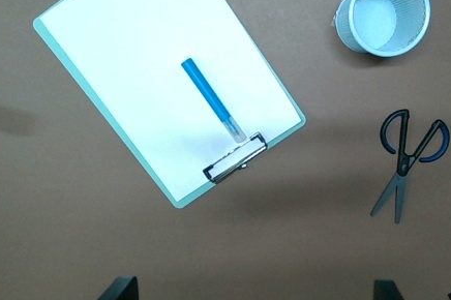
1. If you cut out the scissors and the white notepad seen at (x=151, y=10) and pasted them in a row keeping their left-to-right order, which would be leftmost, the scissors or the white notepad?
the white notepad
2. Which direction, left or right, should a viewer glance to move from the scissors over to the white notepad in this picture?
left
